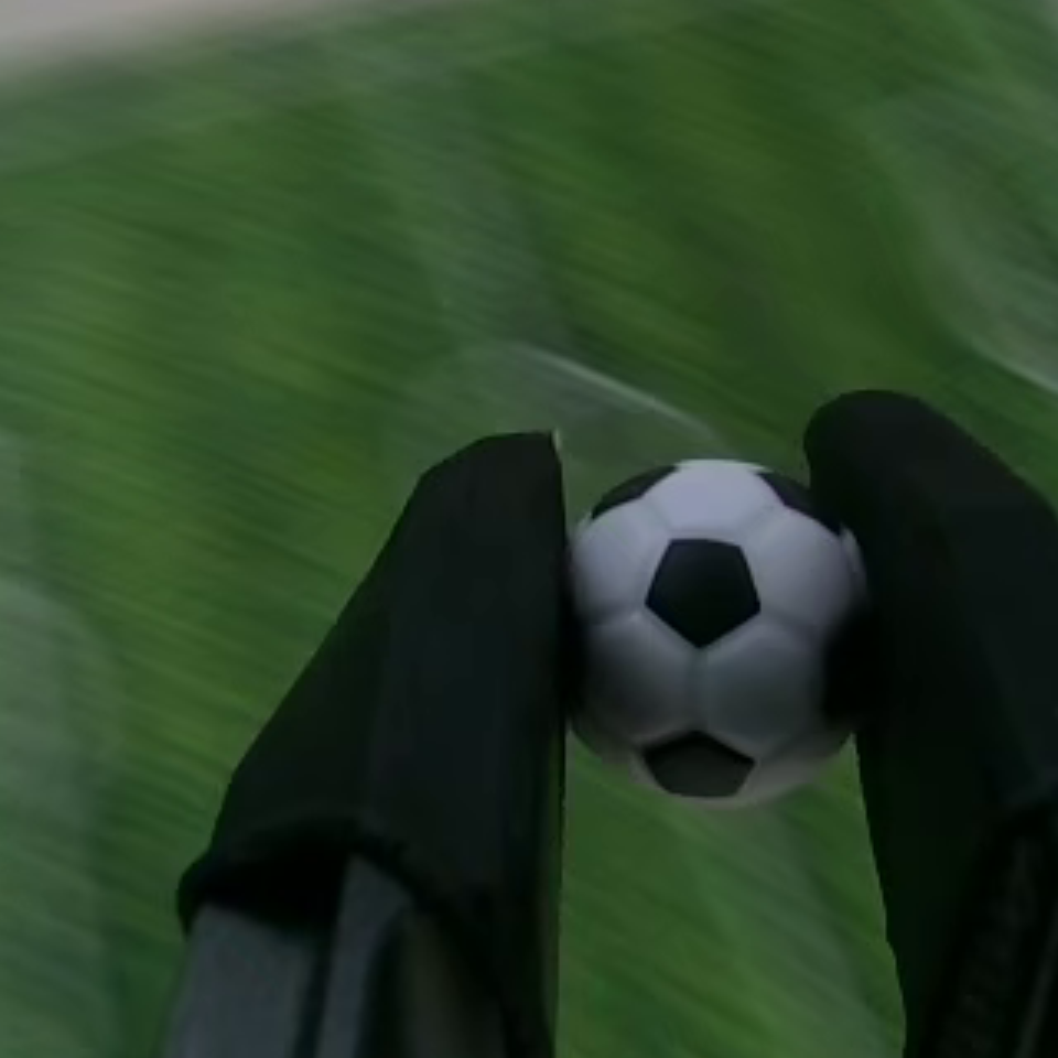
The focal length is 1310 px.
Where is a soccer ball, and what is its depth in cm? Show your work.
Pixel: (712, 626)
Endpoints: (717, 461), (717, 805)
Apparent span = 805 - 461 = 344 px
Physical span ≈ 2.3 cm
Distance from the camera = focal length × physical span / apparent span = 1310 × 2.3 / 344 = 8.8 cm
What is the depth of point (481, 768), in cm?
6.1
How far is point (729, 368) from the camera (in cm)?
20.6
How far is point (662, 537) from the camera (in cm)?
8.4
